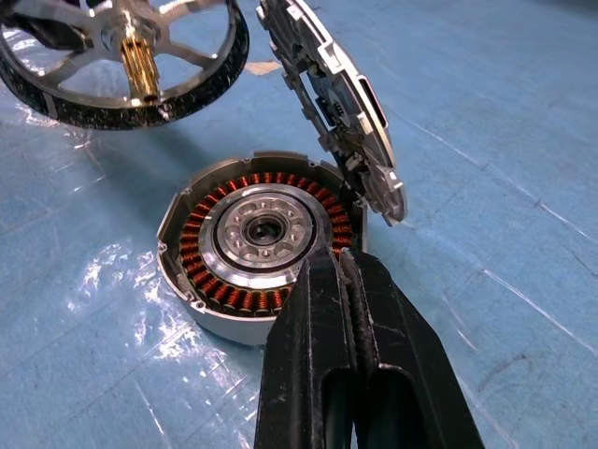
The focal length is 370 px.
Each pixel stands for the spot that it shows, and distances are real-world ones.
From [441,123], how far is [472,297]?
5.26 inches

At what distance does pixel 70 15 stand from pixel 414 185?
183 mm

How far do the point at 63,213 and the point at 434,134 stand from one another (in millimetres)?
241

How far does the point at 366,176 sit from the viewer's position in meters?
0.143

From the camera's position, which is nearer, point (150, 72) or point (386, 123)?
point (386, 123)

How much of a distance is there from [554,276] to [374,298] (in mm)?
158

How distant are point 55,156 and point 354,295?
254 mm

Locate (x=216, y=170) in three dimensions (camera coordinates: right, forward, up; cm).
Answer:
(-4.0, 18.6, 2.8)

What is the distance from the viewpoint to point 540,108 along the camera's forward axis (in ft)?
0.871

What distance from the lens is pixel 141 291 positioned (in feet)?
0.601

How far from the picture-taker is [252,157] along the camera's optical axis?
0.191 m

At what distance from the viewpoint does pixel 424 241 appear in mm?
194

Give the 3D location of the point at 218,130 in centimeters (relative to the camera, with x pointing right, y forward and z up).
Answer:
(-5.3, 25.6, 6.6)

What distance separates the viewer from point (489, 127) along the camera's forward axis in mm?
251

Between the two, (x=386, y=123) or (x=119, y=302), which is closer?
(x=386, y=123)

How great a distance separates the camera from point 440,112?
262 millimetres

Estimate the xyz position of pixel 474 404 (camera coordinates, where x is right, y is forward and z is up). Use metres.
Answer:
(0.072, 0.146, -0.072)

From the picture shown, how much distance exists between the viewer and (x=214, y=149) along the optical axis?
0.806 feet

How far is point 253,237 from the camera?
0.168m

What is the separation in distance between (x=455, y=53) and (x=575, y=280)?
0.223 m

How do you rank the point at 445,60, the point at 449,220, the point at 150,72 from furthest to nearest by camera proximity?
1. the point at 445,60
2. the point at 449,220
3. the point at 150,72

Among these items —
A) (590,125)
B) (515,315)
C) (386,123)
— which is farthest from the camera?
(590,125)

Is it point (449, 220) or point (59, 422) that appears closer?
point (59, 422)
